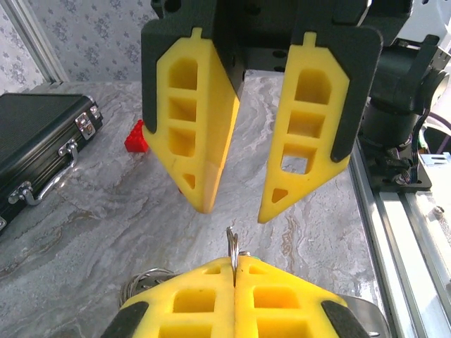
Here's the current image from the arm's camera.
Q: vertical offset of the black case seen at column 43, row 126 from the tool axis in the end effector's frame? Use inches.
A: Move the gripper 1.8 in down.
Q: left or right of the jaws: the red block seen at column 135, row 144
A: Left, no doubt.
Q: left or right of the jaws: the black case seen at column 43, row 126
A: Left, no doubt.
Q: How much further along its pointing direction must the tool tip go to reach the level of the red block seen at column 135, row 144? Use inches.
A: Still 13.6 in.
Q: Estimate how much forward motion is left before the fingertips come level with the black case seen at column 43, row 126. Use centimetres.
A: About 32.3 cm, forward only.
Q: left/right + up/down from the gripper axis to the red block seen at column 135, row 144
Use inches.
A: It's 6.1 in left and 3.2 in down in the gripper's frame.
